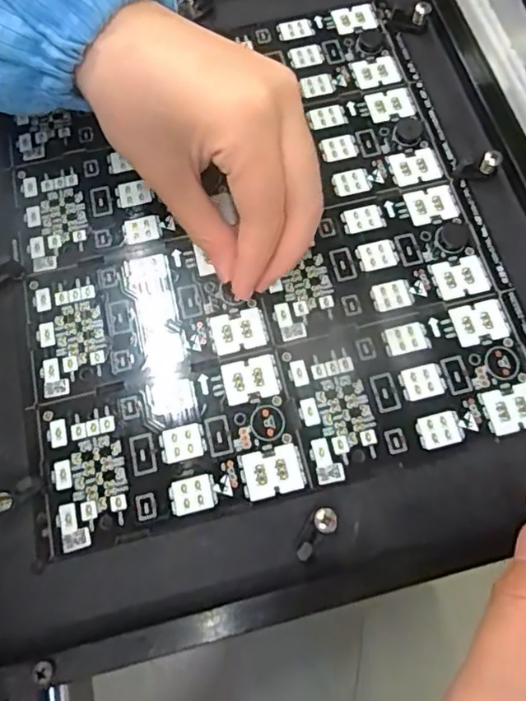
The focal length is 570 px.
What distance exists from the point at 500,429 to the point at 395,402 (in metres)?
0.041

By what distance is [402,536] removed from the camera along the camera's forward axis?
0.749 ft

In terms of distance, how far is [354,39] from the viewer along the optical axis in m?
0.273

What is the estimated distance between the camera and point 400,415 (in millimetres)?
238

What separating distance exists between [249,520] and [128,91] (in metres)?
0.162

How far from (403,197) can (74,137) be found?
0.160 m

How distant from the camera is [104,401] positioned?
0.775 ft

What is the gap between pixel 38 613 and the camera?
0.724 ft

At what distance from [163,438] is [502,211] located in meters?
0.180

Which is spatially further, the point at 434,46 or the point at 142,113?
the point at 434,46

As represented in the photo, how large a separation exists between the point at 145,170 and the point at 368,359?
4.64 inches

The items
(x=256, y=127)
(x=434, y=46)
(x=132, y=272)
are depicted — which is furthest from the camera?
(x=434, y=46)

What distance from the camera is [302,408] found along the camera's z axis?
0.237 meters

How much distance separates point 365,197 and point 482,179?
5.5 cm

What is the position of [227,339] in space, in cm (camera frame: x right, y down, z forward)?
(-1.5, -0.6, 24.2)

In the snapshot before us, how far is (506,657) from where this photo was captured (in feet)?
0.522

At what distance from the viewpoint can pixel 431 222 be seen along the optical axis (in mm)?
255

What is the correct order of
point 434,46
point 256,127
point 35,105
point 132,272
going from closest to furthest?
1. point 256,127
2. point 35,105
3. point 132,272
4. point 434,46

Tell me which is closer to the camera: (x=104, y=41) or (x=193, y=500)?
(x=104, y=41)

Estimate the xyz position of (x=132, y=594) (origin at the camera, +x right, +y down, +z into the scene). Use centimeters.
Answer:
(-4.8, 8.5, 22.5)

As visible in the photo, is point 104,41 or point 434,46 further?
point 434,46

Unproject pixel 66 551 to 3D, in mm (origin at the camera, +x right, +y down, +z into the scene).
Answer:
(-73, 72, 226)

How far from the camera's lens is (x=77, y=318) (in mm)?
243
